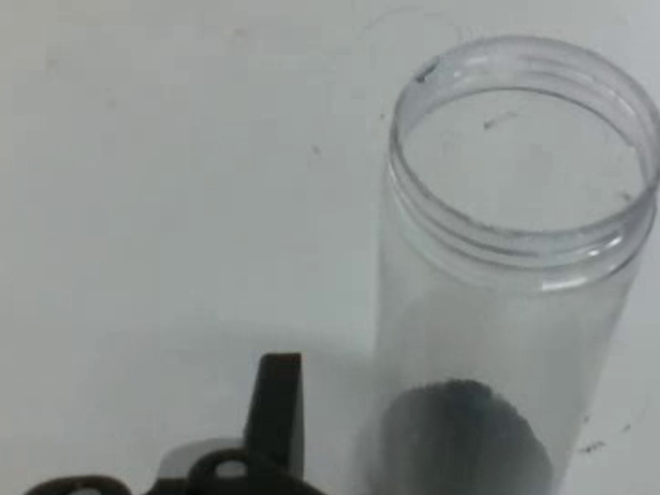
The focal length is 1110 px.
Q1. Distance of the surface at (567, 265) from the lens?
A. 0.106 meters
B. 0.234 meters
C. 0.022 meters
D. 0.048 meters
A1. B

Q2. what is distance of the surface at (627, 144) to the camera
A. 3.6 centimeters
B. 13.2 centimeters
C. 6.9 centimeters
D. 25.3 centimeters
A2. D

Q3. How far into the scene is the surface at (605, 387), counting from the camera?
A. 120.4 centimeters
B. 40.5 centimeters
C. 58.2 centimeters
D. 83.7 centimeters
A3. B

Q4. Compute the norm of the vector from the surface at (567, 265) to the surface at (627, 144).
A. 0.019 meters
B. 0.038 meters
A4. B

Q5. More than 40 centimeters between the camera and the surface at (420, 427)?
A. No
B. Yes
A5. A

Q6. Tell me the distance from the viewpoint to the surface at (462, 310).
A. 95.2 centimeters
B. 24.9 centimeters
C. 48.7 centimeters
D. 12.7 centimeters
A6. B

